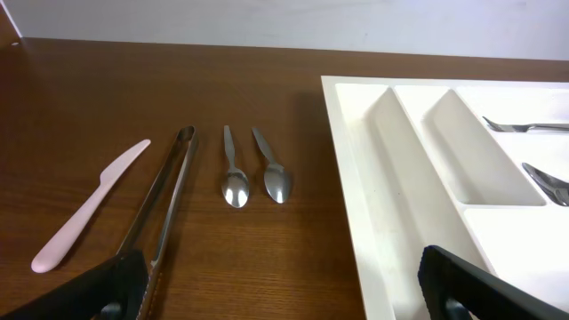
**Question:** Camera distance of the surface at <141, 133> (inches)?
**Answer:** 14.5 inches

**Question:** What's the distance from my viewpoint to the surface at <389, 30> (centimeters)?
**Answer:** 55.8 centimeters

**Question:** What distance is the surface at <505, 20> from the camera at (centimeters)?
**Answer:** 53.9 centimeters

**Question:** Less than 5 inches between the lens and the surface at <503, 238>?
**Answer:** no

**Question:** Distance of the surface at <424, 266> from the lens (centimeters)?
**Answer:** 9.4 centimeters

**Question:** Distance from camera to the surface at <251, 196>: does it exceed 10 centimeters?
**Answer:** yes

